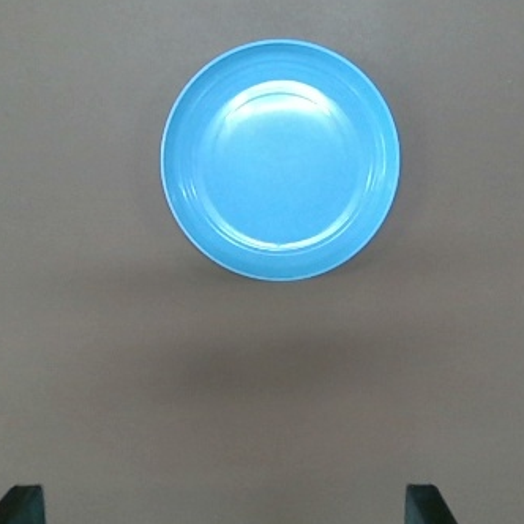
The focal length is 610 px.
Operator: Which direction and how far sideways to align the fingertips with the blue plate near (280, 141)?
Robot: 2.2cm to the right to line up with the blue plate near (280, 141).
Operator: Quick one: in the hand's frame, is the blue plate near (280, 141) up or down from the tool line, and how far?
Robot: In the gripper's frame, the vertical correction needed to align with the blue plate near (280, 141) is 13.7cm up.
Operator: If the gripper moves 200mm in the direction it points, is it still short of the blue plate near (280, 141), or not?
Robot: Yep.
